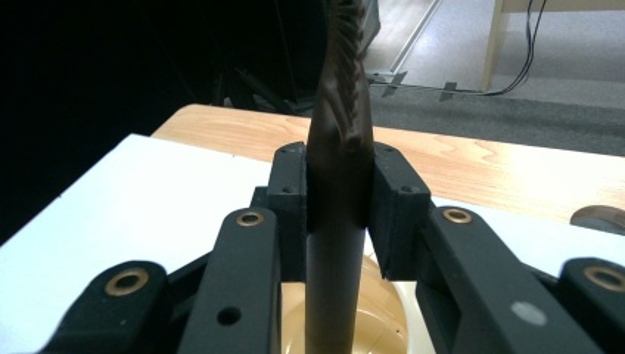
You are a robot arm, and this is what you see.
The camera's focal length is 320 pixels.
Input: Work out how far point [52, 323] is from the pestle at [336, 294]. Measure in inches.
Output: ~12in
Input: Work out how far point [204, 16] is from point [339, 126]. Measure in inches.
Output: ~51in
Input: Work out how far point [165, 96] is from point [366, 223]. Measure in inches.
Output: ~48in
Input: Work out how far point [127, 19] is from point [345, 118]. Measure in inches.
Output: ~46in
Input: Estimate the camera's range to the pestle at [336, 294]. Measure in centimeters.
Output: ~11cm
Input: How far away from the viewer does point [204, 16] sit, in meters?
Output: ~1.17m
